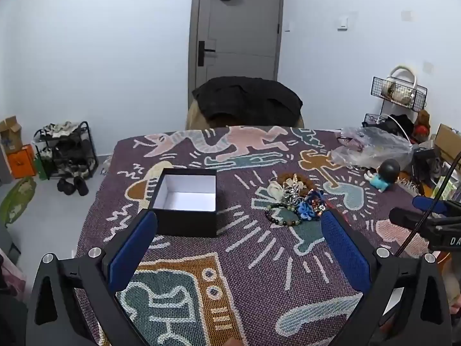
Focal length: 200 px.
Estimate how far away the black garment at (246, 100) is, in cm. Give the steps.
True span ≈ 49.2 cm
Edge pixels: (192, 95), (301, 107)
Span in the image = √((301 − 192)² + (107 − 95)²) = 110 px
Depth = focal length × true span ÷ span in the image = 200 × 49.2 ÷ 110 = 89.5 cm
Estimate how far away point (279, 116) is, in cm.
81.3
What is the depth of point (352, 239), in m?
0.076
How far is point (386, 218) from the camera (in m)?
0.322
